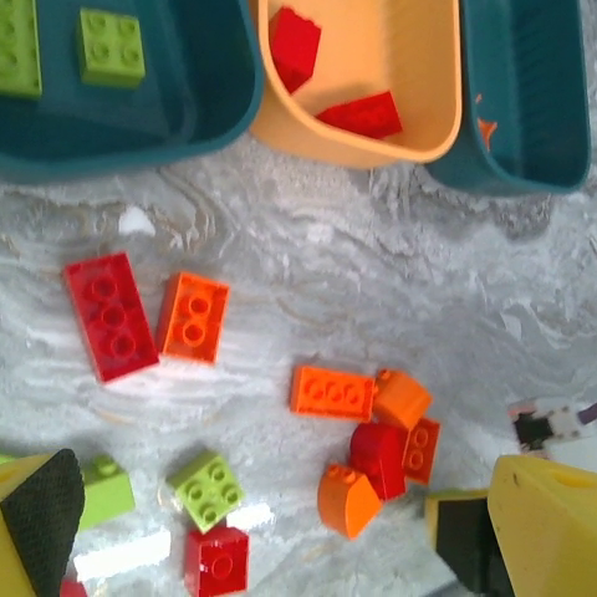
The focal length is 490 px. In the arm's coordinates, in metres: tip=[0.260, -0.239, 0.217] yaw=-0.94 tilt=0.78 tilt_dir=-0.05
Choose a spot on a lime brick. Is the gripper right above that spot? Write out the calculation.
Lime brick: pixel (1, 34)
Where the gripper would land: (84, 406)
Offset right in the image ≈ -0.053 m
Offset up in the image ≈ 0.187 m
Image right, in the arm's axes = (cos(yaw), sin(yaw)) = (cos(-0.94), sin(-0.94)) = (0.590, -0.808)
Image up, in the arm's axes = (-sin(yaw), cos(yaw)) = (0.808, 0.590)
Move = offset right · image right + offset up · image up = -0.053 · (0.590, -0.808) + 0.187 · (0.808, 0.590) = (0.120, 0.153) m
New position = tip + move = (0.260, -0.239) + (0.120, 0.153) = (0.380, -0.086) m
Distance to move = √(0.120² + 0.153²) = 0.194 m
Lined up (within 0.02 m)? 0.194 ≥ 0.02, so no
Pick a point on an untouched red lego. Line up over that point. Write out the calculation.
Untouched red lego: pixel (101, 282)
Where the gripper would land: (84, 406)
Offset right in the image ≈ 0.002 m
Offset up in the image ≈ 0.064 m
Image right, in the arm's axes = (cos(yaw), sin(yaw)) = (cos(-0.94), sin(-0.94)) = (0.590, -0.808)
Image up, in the arm's axes = (-sin(yaw), cos(yaw)) = (0.808, 0.590)
Move = offset right · image right + offset up · image up = 0.002 · (0.590, -0.808) + 0.064 · (0.808, 0.590) = (0.053, 0.036) m
New position = tip + move = (0.260, -0.239) + (0.053, 0.036) = (0.313, -0.203) m
Distance to move = √(0.053² + 0.036²) = 0.064 m
Lined up already (within 0.02 m)? 0.064 ≥ 0.02, so no
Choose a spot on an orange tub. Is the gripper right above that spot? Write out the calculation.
Orange tub: pixel (381, 46)
Where the gripper would land: (84, 406)
Offset right in the image ≈ 0.210 m
Offset up in the image ≈ 0.276 m
Image right, in the arm's axes = (cos(yaw), sin(yaw)) = (cos(-0.94), sin(-0.94)) = (0.590, -0.808)
Image up, in the arm's axes = (-sin(yaw), cos(yaw)) = (0.808, 0.590)
Move = offset right · image right + offset up · image up = 0.210 · (0.590, -0.808) + 0.276 · (0.808, 0.590) = (0.347, -0.007) m
New position = tip + move = (0.260, -0.239) + (0.347, -0.007) = (0.607, -0.246) m
Distance to move = √(0.347² + (-0.007)²) = 0.347 m
Lined up (within 0.02 m)? 0.347 ≥ 0.02, so no
